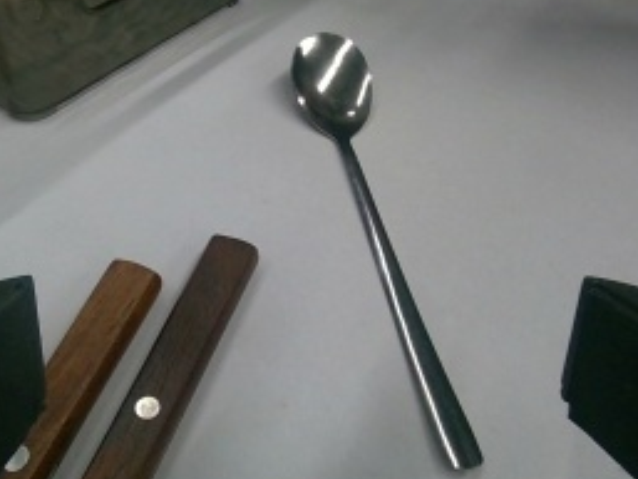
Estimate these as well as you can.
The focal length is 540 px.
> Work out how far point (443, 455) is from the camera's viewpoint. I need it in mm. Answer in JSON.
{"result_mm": 143}
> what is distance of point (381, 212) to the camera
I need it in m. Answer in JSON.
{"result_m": 0.202}
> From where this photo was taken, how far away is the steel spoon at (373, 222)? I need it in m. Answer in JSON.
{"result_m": 0.196}
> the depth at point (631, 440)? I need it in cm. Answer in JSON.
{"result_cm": 7.7}
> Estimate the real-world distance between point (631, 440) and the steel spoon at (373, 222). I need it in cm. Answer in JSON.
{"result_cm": 12.5}
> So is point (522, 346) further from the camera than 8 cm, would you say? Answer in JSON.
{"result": true}
